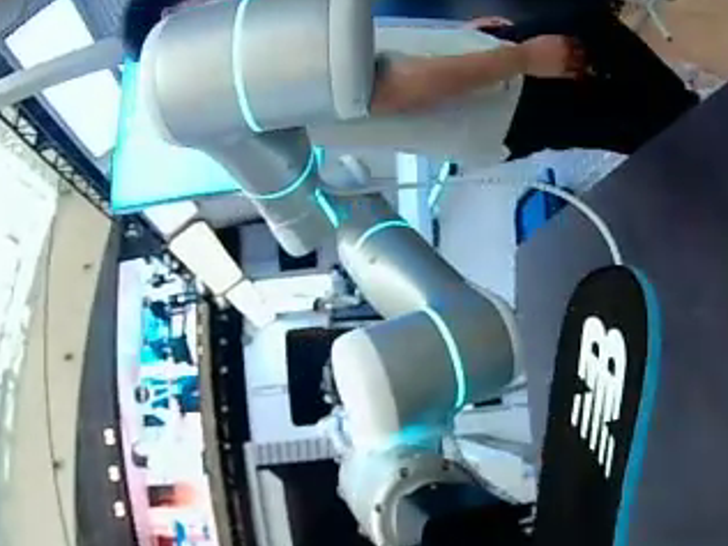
depth of the surface at (717, 270): 42.9 centimetres.
the surface at (660, 277) z distance from camera: 53.8 centimetres.
the surface at (270, 540) to the surface at (360, 399) depth separation: 624.9 centimetres.
foreground pick, the surface at (125, 162) vs the surface at (666, 461): The surface at (666, 461).
distance camera to the surface at (300, 533): 640.8 centimetres.
the surface at (717, 270) / the surface at (666, 461) distance: 26.3 centimetres.
